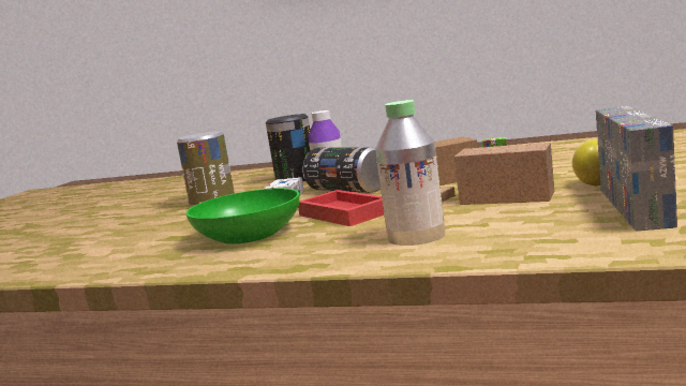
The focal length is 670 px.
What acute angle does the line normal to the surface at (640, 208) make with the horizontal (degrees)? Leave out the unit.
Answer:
1
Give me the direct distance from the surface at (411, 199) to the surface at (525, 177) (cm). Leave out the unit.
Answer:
18
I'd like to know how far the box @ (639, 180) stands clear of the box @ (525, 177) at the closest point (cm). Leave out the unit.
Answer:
5
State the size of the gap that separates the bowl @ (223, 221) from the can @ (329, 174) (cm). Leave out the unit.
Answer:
12
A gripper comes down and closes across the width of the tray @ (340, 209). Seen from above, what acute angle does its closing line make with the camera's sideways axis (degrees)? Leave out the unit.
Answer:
34
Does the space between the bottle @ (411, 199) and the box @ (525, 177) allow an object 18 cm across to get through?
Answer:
no
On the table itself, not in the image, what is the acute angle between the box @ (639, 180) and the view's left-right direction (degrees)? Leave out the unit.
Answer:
80
